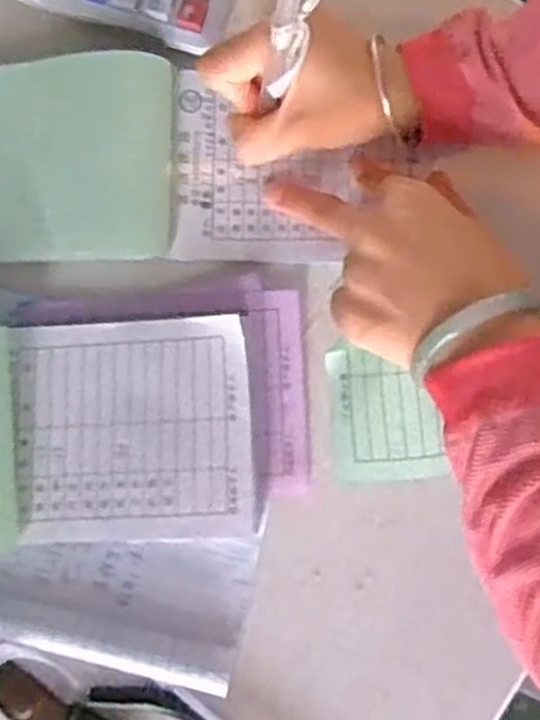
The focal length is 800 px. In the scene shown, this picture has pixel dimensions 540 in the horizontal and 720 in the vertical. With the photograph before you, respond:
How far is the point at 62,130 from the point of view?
16.04 inches

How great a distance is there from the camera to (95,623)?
1.375 ft

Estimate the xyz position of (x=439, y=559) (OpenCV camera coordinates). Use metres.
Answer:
(0.087, 0.099, 0.426)

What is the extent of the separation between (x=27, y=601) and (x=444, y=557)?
207 millimetres

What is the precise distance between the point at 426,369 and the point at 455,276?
0.042 metres

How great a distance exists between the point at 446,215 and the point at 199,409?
0.512ft

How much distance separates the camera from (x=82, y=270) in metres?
0.435

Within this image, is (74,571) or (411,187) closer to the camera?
(411,187)

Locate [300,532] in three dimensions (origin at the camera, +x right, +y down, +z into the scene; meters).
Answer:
(0.017, 0.084, 0.427)

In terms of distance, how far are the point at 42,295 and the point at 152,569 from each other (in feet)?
0.495

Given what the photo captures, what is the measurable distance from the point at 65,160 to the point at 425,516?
10.21 inches

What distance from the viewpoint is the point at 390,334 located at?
1.156 feet

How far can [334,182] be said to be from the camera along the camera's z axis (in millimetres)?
427

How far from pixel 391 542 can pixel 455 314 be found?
0.147 meters

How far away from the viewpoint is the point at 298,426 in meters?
0.425

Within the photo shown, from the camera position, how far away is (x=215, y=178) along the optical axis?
0.428 metres

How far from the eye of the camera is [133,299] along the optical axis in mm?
430

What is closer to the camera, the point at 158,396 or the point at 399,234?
the point at 399,234

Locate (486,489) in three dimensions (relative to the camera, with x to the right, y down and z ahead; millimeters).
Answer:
(86, 49, 324)

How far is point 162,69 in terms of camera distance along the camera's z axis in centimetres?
40.7
